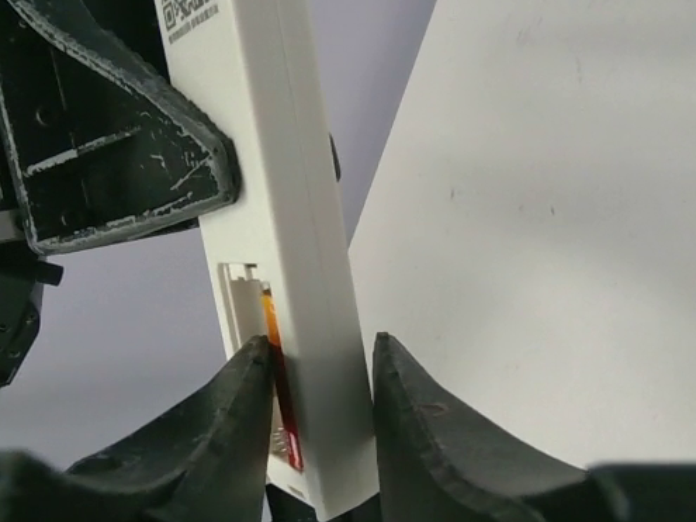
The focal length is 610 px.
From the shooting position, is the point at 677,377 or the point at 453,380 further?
the point at 453,380

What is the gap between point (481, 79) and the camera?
61.2 centimetres

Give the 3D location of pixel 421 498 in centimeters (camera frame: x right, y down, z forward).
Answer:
(0.9, 2.9, 7.3)

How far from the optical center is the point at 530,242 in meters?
0.511

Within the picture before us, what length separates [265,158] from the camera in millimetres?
128

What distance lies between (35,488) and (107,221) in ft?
0.506

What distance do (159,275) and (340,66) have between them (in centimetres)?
32.7

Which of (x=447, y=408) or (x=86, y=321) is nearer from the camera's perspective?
(x=447, y=408)

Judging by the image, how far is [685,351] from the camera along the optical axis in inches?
15.06

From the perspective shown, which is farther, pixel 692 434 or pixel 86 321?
pixel 86 321

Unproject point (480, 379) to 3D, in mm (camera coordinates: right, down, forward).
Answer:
(114, 103, 528)

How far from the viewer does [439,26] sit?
2.281 ft

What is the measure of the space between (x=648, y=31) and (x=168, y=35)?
423 mm

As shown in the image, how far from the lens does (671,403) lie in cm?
38.2

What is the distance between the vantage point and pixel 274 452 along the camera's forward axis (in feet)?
0.479

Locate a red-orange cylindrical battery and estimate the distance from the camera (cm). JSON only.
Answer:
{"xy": [286, 404], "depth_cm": 13.9}

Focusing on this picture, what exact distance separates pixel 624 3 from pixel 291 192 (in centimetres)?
45.4

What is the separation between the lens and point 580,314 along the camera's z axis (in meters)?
0.455
